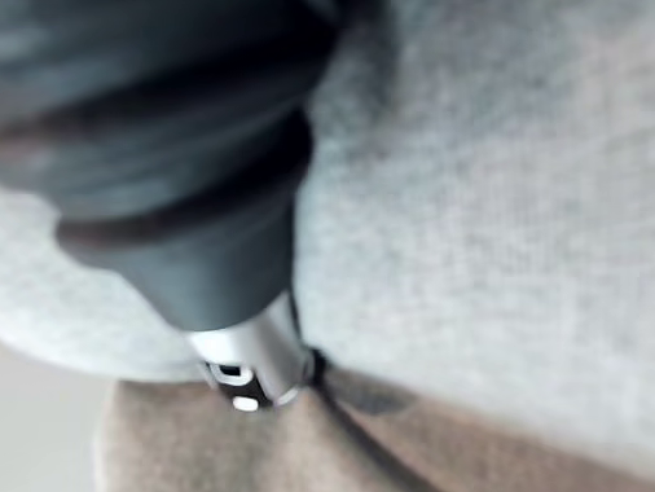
> I'm wondering how far pixel <137, 269> is from pixel <231, 78>. In cm, please.
3.3
> I'm wondering how far pixel <438, 368> is from pixel <199, 134>. In cm, please.
6.3
> I'm wondering how far pixel <163, 458> is from pixel <456, 214>. In cm, please.
8.2
> Where along the depth axis is pixel <199, 134>, counting from the camera (cm)?
5.2
